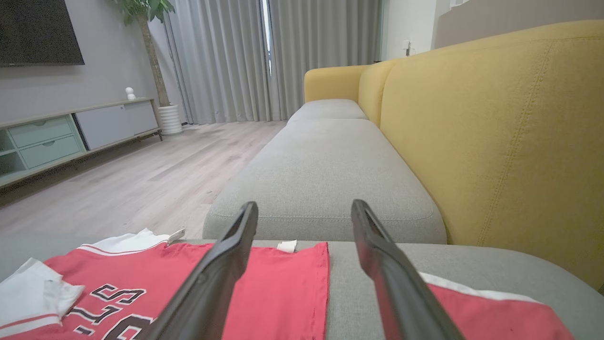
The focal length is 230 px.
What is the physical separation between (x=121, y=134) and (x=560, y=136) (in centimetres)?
290.5

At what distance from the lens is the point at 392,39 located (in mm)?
2503

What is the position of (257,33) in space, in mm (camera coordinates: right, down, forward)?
(-611, -1851, 3305)

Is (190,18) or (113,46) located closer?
(113,46)

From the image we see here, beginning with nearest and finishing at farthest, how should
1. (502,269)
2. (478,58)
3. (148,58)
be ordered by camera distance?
(502,269), (478,58), (148,58)

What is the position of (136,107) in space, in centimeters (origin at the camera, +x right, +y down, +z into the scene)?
(-173.5, -65.1, 247.4)

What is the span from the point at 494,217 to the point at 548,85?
8.84 inches

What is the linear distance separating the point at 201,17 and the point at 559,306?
164.18 inches

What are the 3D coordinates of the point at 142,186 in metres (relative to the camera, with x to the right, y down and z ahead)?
(-1.079, 0.114, 1.559)

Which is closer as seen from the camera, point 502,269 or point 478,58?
point 502,269

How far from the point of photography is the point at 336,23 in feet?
10.318

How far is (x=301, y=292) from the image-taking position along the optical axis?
258mm

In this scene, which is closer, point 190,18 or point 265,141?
point 265,141

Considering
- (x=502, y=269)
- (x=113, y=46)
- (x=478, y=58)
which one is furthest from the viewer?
(x=113, y=46)

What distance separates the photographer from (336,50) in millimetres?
3248

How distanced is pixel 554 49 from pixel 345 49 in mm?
3233

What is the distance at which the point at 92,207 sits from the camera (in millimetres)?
1324

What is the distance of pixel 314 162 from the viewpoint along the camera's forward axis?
0.710m

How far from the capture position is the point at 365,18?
308.8cm

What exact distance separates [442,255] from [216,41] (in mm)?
3890

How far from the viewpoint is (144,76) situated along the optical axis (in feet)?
9.903

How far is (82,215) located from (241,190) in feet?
4.103

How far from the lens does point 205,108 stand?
3745mm
